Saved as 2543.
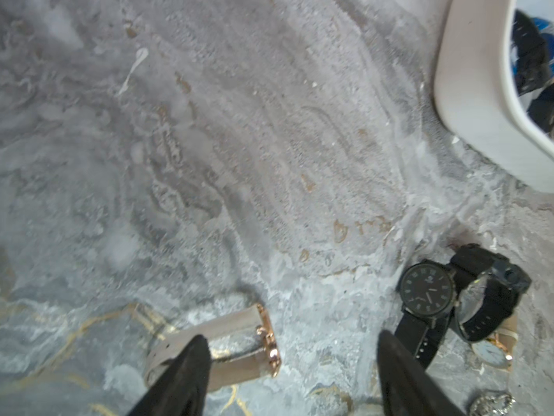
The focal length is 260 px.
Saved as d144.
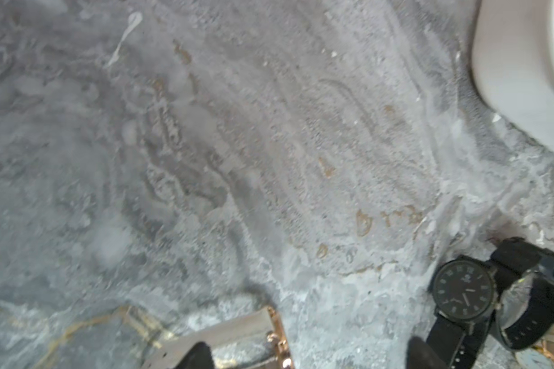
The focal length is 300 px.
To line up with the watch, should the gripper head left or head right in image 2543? right
